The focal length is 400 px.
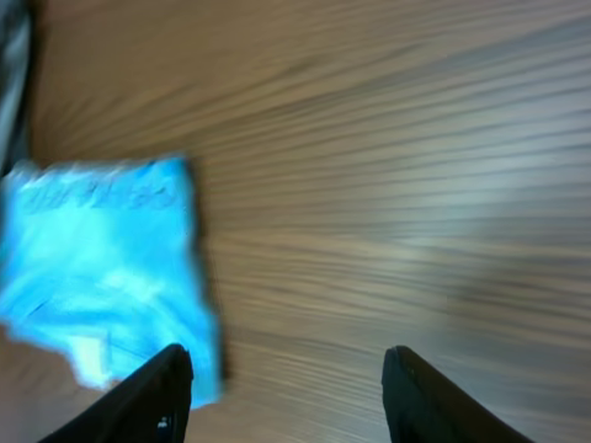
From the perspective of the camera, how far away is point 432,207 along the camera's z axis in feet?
0.793

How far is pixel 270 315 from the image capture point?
29.2 cm

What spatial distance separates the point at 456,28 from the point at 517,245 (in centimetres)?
13.0

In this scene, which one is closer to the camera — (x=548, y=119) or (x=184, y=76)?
(x=548, y=119)

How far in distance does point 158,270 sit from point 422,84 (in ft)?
0.733

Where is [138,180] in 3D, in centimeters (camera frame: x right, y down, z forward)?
(-12.1, -3.2, 30.4)

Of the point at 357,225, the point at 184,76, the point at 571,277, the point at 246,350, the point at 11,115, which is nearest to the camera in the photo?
the point at 571,277

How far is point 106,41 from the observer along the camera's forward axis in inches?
14.41

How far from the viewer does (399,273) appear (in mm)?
251

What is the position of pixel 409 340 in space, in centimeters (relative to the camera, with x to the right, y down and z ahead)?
(7.0, 7.4, 24.9)

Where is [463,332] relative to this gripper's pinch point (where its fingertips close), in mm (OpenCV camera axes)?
(101, 31, 140)

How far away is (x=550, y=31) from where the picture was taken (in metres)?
0.214

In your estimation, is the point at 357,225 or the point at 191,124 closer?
the point at 357,225

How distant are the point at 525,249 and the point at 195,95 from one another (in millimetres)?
258

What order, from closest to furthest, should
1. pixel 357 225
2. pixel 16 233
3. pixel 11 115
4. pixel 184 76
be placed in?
1. pixel 357 225
2. pixel 184 76
3. pixel 16 233
4. pixel 11 115

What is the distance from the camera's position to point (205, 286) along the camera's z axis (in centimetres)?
31.6

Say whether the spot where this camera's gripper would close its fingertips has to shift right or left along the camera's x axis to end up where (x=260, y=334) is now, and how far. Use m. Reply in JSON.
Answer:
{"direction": "left", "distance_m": 0.024}

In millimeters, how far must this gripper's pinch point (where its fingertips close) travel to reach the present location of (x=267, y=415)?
228

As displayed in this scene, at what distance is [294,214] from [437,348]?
125 millimetres

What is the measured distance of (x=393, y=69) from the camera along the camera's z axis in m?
0.251

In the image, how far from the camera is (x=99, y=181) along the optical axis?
1.041 ft

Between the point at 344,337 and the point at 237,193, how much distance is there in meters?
0.130

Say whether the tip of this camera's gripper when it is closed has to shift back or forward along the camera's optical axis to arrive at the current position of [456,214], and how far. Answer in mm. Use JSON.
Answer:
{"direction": "forward", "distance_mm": 141}

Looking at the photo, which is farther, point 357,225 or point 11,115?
point 11,115

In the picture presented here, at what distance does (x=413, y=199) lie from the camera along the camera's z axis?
0.808ft

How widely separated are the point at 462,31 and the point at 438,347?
0.187 m

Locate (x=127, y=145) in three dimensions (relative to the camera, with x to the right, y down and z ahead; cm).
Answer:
(-15.2, -6.8, 35.5)
